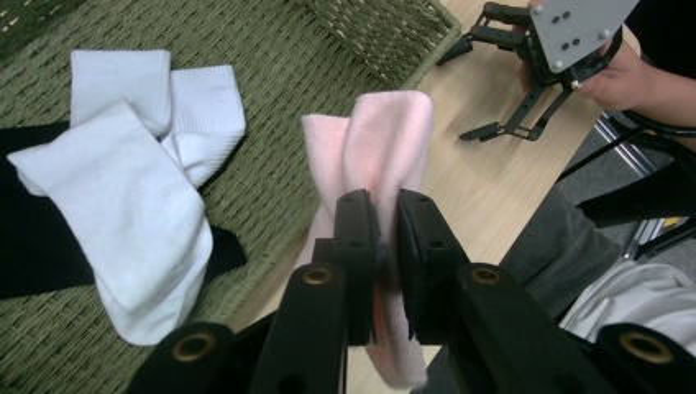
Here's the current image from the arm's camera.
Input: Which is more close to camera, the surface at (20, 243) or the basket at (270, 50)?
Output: The surface at (20, 243).
